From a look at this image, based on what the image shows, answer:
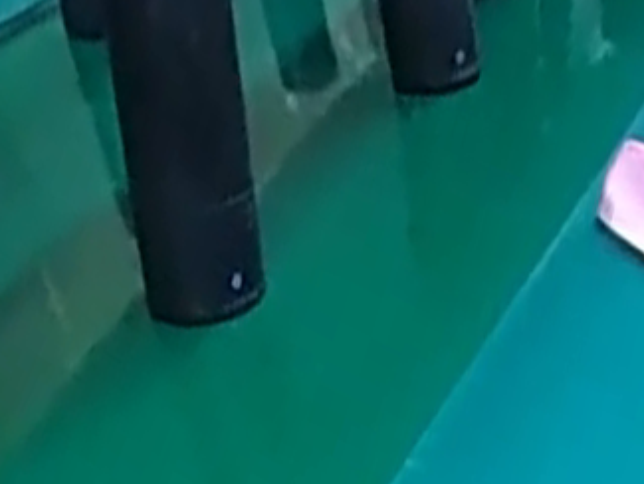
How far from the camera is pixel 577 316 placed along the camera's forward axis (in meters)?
0.587

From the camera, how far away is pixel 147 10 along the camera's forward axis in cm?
62.4

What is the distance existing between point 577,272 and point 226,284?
0.153 metres

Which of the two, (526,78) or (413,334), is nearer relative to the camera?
(413,334)

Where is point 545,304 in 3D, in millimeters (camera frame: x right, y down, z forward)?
(89, 25, 596)

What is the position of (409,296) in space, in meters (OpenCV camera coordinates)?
(0.051, 0.032, 0.879)

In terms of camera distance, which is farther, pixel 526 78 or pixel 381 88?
pixel 526 78

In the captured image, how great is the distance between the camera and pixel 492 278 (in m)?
0.908

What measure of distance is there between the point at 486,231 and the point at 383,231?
0.082m

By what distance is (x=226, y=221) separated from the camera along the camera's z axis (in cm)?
65.8

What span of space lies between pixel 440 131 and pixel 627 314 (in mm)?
310

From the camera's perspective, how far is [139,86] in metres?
0.639

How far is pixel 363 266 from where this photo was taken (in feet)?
2.835

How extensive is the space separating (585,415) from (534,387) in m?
0.025

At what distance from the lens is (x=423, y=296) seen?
88.7 cm

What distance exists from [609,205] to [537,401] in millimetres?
139

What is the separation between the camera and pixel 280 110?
1295mm

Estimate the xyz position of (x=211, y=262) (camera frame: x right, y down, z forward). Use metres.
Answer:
(-0.048, 0.009, 0.663)

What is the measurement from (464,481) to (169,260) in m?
0.204

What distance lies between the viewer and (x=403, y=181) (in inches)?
34.11
